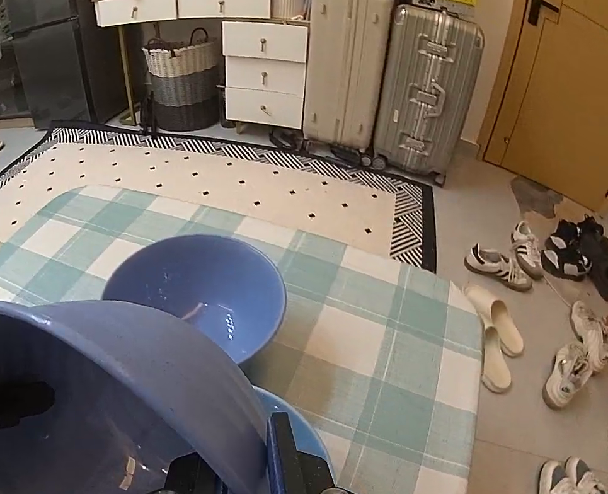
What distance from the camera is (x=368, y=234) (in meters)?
1.49

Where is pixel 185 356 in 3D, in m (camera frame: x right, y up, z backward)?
(-0.034, -0.031, -0.104)

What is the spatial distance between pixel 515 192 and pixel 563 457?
1.53 m

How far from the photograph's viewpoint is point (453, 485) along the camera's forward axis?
337mm

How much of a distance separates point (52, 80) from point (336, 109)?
5.572 feet

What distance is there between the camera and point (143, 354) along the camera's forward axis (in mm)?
87

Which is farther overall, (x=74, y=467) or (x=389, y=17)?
(x=389, y=17)

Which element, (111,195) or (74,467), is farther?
(111,195)

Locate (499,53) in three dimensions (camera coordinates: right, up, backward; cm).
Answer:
(116.9, 118.5, -186.3)

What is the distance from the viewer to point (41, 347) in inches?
5.49

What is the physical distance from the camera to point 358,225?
4.982ft

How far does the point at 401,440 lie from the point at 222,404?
34.4 centimetres

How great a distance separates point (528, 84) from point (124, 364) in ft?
8.49

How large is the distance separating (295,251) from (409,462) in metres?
0.33

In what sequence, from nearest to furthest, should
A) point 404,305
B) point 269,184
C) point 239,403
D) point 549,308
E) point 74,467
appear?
point 239,403
point 74,467
point 404,305
point 549,308
point 269,184

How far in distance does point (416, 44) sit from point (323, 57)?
0.43 m

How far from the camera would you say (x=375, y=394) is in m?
0.41

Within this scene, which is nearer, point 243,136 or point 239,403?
point 239,403

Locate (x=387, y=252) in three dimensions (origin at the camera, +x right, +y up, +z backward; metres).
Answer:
(0.305, -0.012, -1.406)

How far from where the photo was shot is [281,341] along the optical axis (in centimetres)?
45.3

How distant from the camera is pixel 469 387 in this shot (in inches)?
17.12

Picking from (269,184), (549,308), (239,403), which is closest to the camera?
(239,403)

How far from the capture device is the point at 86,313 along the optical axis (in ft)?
0.29
